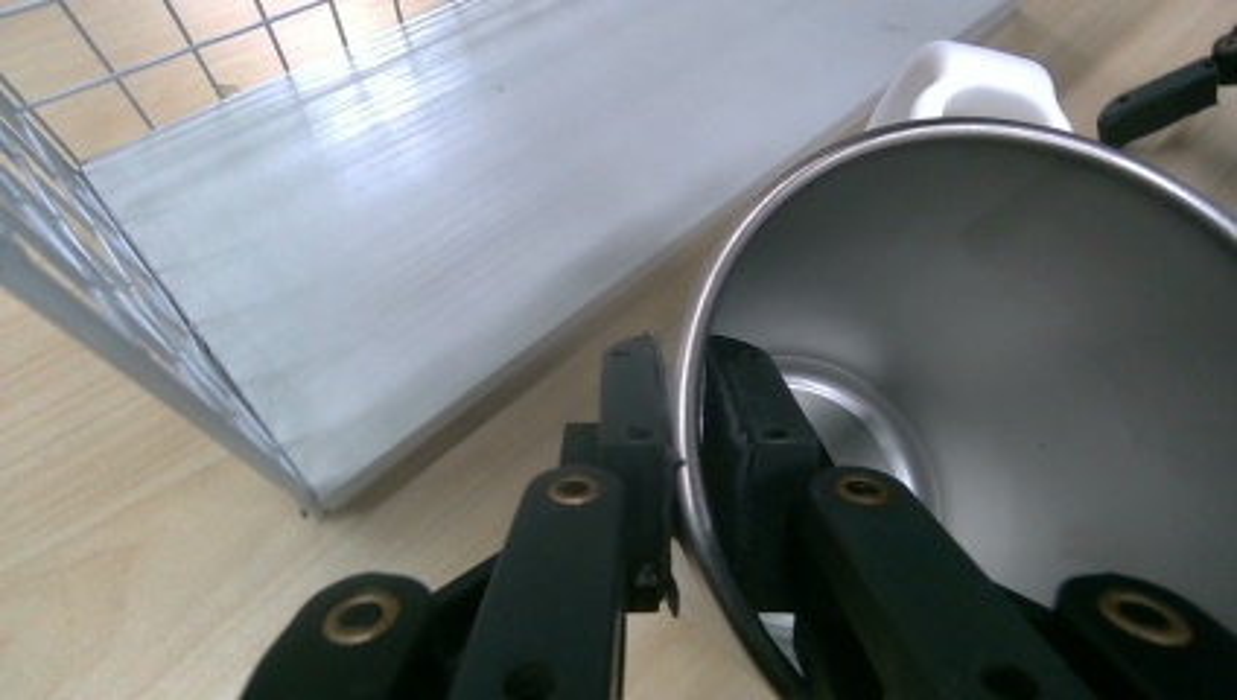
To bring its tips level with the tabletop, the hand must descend 0.08 metres.
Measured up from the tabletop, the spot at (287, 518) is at 0.00 metres.
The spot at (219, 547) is 0.00 metres above the tabletop.
